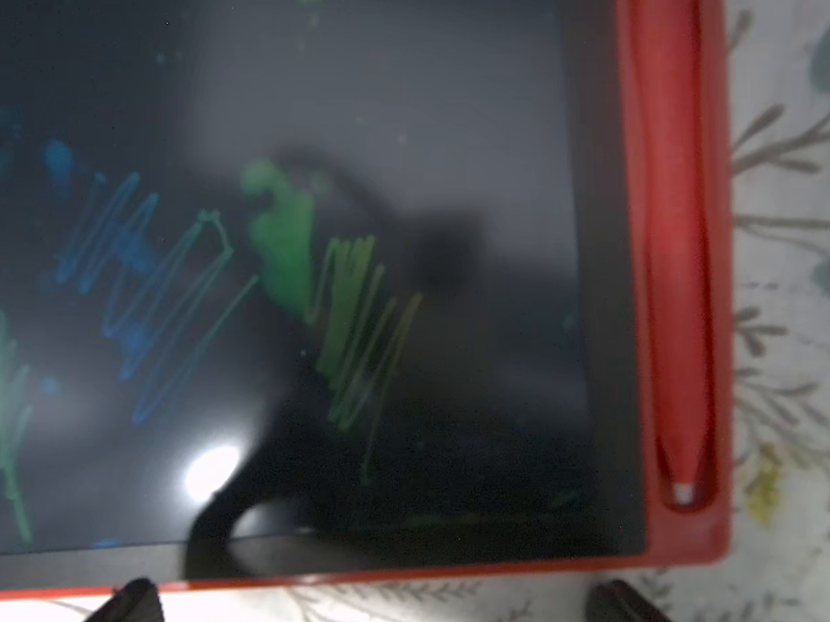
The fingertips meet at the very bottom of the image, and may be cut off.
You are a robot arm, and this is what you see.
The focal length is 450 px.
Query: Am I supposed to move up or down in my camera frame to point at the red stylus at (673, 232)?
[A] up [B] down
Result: [A]
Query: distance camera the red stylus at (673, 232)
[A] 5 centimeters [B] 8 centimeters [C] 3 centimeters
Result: [B]
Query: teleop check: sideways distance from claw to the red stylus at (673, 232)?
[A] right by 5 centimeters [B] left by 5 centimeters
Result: [A]
